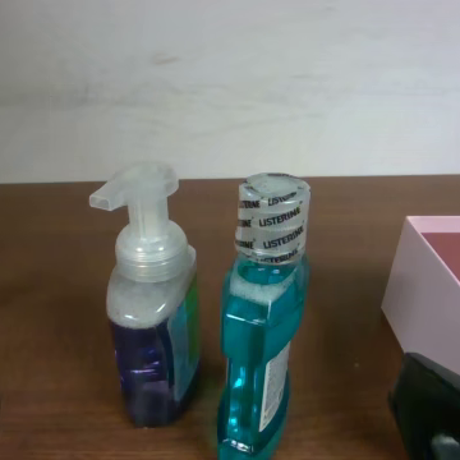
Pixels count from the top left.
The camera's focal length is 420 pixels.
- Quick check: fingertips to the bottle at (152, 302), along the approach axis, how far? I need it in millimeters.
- 114 millimeters
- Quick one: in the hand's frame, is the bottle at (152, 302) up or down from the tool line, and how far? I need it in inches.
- down: 2.4 inches
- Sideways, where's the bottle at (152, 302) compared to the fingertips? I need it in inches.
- left: 0.9 inches
